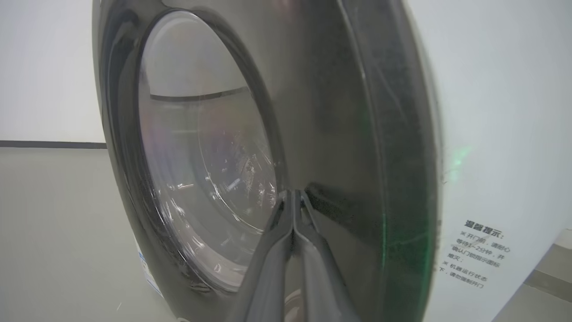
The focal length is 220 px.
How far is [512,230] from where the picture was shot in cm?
14.1

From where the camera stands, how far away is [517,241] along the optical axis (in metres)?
0.139

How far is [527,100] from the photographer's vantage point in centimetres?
11.9

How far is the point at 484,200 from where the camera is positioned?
146 millimetres

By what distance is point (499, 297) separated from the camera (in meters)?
0.149
